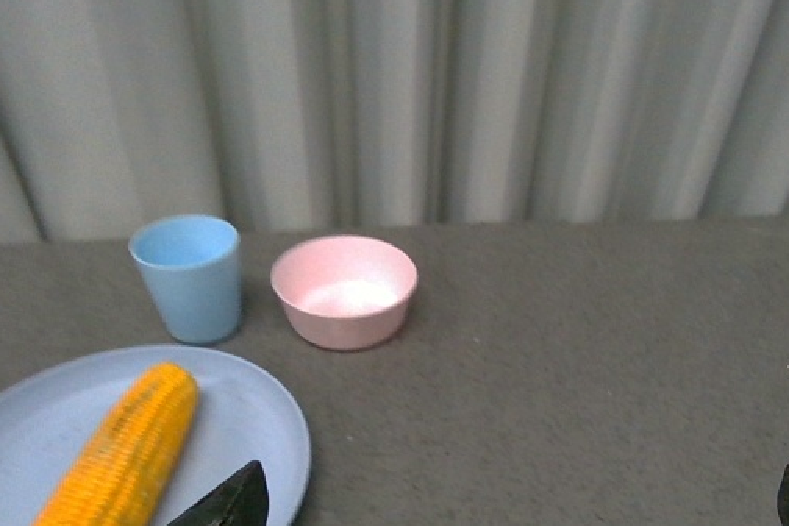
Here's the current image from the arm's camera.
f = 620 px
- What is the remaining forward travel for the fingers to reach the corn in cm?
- 15.0 cm.
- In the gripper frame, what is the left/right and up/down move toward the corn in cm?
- Left 19.7 cm; down 17.0 cm.
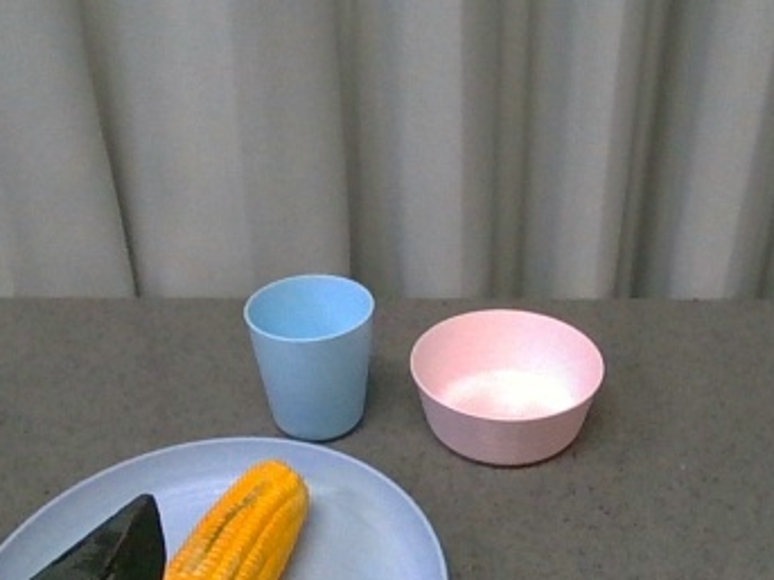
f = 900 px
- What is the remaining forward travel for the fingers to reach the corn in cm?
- 21.0 cm.
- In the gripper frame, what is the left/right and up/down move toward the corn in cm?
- Left 10.6 cm; down 22.8 cm.
